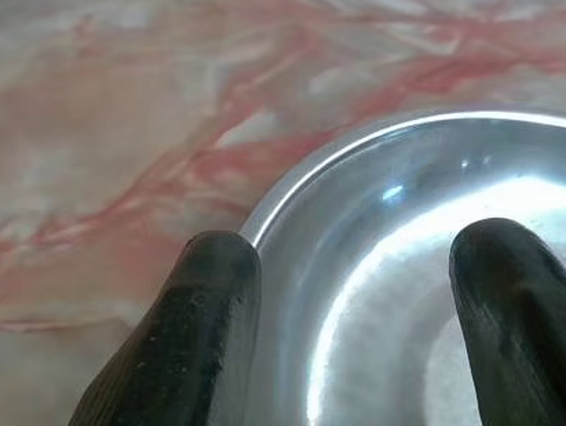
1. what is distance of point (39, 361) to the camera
5.8 inches.
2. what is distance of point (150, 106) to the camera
8.9 inches.
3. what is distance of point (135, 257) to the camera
6.8 inches.
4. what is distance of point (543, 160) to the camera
7.7 inches.
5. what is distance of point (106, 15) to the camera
10.7 inches.
